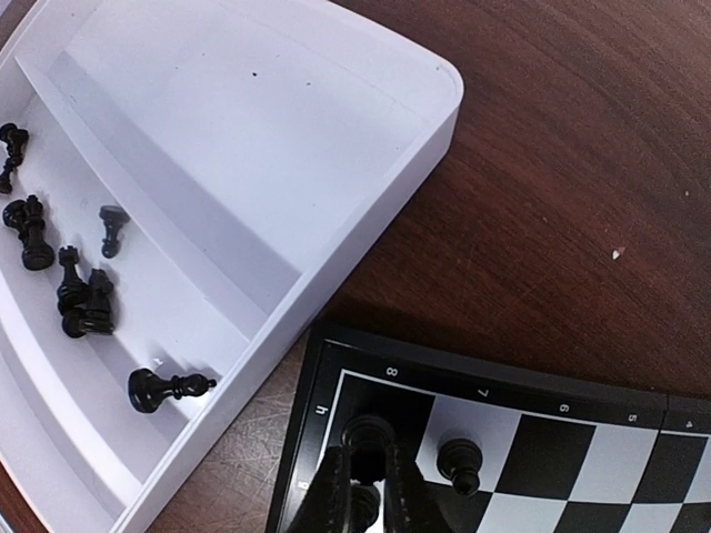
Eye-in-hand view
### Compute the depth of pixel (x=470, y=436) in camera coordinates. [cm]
11.6 cm

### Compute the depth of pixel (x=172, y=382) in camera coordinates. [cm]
13.6 cm

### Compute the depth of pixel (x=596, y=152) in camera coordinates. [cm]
13.4 cm

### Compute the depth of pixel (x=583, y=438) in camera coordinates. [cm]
11.0 cm

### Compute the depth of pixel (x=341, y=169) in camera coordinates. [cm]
14.3 cm

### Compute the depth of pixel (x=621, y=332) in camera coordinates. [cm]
12.6 cm

